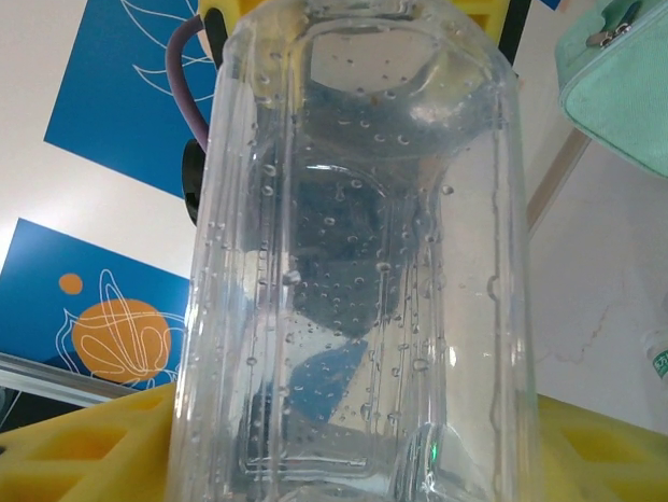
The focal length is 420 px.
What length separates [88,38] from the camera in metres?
0.571

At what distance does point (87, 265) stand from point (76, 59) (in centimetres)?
30.3

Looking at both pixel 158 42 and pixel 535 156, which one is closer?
pixel 158 42

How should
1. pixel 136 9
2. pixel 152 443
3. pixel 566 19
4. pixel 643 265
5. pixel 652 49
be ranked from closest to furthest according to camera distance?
pixel 152 443 < pixel 652 49 < pixel 643 265 < pixel 136 9 < pixel 566 19

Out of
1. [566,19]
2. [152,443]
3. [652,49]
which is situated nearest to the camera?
[152,443]

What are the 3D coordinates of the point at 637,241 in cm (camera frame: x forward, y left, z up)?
(53.6, -38.8, 1.2)

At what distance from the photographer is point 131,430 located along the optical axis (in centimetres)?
7.0

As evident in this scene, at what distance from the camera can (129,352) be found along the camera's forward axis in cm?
72.7

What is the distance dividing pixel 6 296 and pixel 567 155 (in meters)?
0.944

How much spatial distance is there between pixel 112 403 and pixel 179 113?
619mm

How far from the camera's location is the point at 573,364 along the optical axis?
0.548m

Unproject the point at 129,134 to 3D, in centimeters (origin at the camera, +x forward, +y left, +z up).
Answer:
(61.7, 30.1, 17.2)

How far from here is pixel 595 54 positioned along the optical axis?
1.305 feet

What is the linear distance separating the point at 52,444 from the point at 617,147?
56.9 centimetres

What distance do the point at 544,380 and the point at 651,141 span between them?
327 millimetres

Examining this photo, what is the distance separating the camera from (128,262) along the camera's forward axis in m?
0.678

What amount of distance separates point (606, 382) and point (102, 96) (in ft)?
2.501

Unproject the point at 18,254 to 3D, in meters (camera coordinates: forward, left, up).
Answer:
(0.647, 0.488, -0.006)

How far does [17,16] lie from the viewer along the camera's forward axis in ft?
1.811

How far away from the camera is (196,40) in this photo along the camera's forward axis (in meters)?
0.600

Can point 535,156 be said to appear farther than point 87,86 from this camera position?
Yes

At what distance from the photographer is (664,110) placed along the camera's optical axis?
42.5 cm
